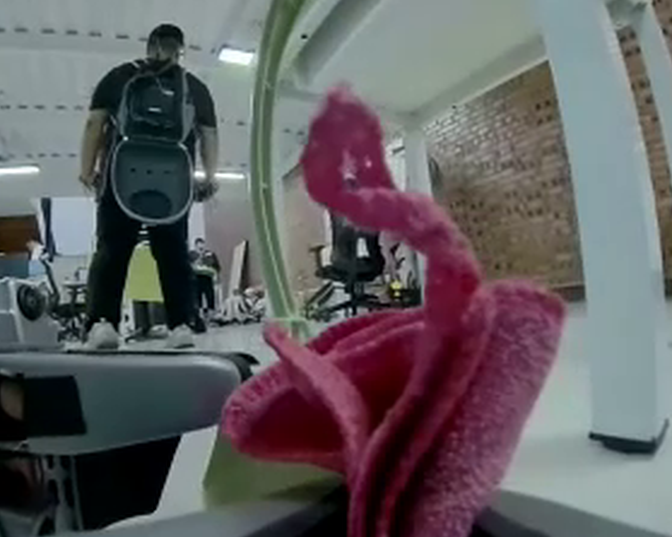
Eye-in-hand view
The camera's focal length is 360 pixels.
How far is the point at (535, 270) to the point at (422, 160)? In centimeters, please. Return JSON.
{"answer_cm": 175.0}

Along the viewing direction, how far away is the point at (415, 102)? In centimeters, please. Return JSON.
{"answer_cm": 105.8}

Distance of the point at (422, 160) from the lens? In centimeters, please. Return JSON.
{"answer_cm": 114.1}

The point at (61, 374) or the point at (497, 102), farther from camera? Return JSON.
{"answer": "point at (497, 102)"}

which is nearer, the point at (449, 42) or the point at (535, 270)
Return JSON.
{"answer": "point at (449, 42)"}

